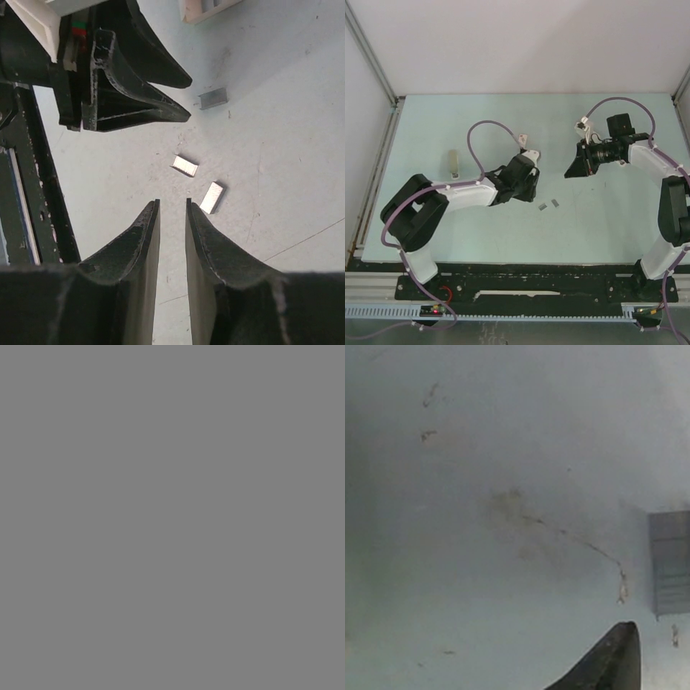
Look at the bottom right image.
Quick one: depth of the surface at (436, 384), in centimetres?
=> 16.2 cm.
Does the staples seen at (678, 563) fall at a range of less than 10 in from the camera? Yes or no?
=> Yes.
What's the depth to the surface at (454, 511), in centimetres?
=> 16.5 cm.
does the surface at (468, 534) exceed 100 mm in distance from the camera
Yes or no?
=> Yes.
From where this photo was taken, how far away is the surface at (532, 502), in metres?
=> 0.163 m.
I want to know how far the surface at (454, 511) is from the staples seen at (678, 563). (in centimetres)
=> 5.5 cm.
